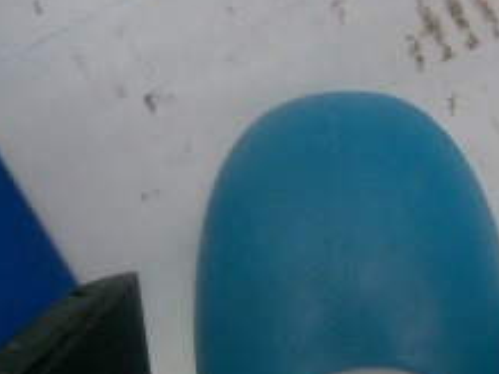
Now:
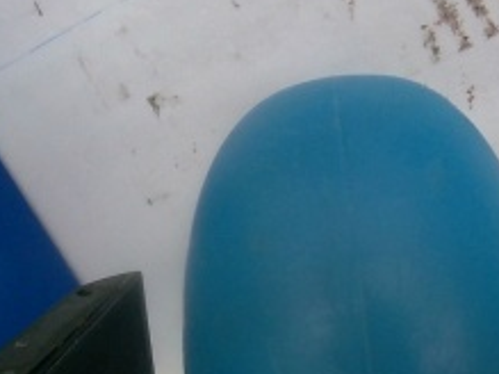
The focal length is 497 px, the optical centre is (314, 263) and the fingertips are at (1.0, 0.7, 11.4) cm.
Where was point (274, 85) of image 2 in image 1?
[269, 91]
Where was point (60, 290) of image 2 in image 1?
[56, 285]
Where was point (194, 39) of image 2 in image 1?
[190, 42]
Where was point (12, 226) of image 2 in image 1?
[8, 219]
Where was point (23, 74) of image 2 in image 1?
[22, 70]
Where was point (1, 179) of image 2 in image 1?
out of view
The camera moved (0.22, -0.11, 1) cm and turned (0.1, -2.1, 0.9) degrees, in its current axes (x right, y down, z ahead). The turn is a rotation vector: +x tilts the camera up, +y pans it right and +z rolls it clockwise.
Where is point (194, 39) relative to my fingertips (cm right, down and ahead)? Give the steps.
Match in image 1: (190, 42)
Lens distortion: small, but the shift is too small to rely on once the turn is undone
Depth by eye ~ 19.9 cm
Right of the camera = (x - centre x) * depth / focal length = (194 - 314) * 19.9 / 497 = -4.8 cm
Down from the camera = (y - centre y) * depth / focal length = (39 - 263) * 19.9 / 497 = -9.0 cm
From the fingertips = (right, down, depth) - fingertips = (-4.8, -9.0, 19.9) - (1.0, 0.7, 11.4) = (-5.8, -9.7, 8.5) cm
If I closed now, would that point be between the fingertips? no
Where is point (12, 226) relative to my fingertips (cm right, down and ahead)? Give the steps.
Match in image 1: (8, 219)
Lens distortion: small
With the camera's turn undone = (8, 219) rotated by (-0.1, 2.1, -0.9) degrees = (32, 225)
Disparity in x = 32 - 12 = 20 px
Pixels from centre = 32 - 314 = -282 px
Depth = (focal length * move right - pixels from centre * move ahead) / disparity = (497 * 0.22 - (-282) * 1) / 20 = (109.34 - (-282)) / 20 = 391.34 / 20 = 19.6 cm
Right of the camera = (x - centre x) * depth / focal length = (12 - 314) * 19.6 / 497 = -11.9 cm
Down from the camera = (y - centre y) * depth / focal length = (226 - 263) * 19.6 / 497 = -1.5 cm
From the fingertips = (right, down, depth) - fingertips = (-11.9, -1.5, 19.6) - (1.0, 0.7, 11.4) = (-12.9, -2.2, 8.2) cm
If I closed now, would that point be between the fingertips? no
